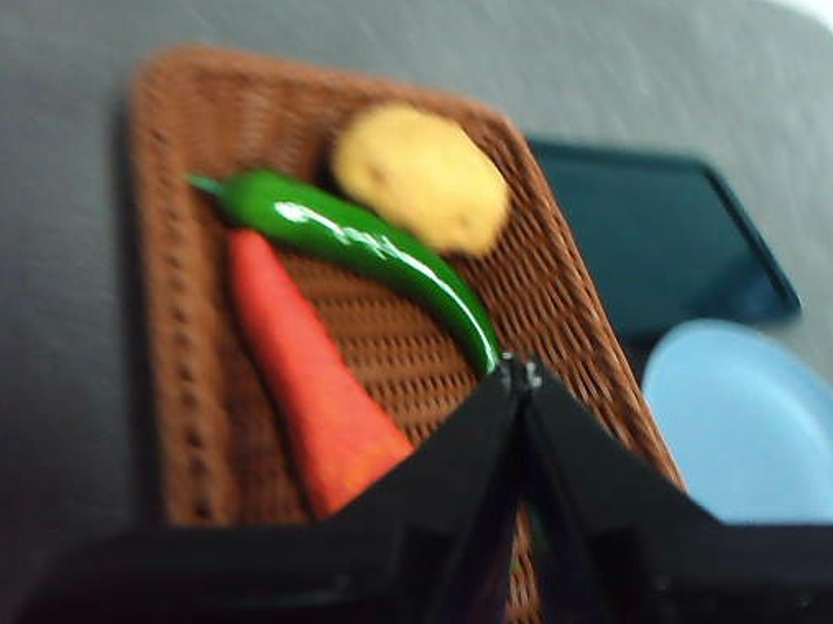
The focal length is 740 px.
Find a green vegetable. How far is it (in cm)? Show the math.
Position in the image: (368, 248)
Endpoints: (235, 176), (496, 337)
Apparent size = √((496 - 235)² + (337 - 176)²) = 307 px
Physical size ≈ 13.8 cm
Distance from the camera = focal length × physical size / apparent size = 740 × 13.8 / 307 = 33.3 cm
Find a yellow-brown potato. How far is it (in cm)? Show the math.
Position in the image: (421, 176)
Endpoints: (347, 125), (507, 225)
Apparent size = √((507 - 347)² + (225 - 125)²) = 189 px
Physical size ≈ 9.3 cm
Distance from the camera = focal length × physical size / apparent size = 740 × 9.3 / 189 = 36.4 cm
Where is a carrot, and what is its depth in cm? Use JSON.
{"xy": [306, 380], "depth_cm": 28.0}
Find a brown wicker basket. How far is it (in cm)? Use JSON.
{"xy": [165, 330], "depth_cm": 23.9}
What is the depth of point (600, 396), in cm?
33.4
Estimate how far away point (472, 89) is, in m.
0.529
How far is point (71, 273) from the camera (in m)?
0.299
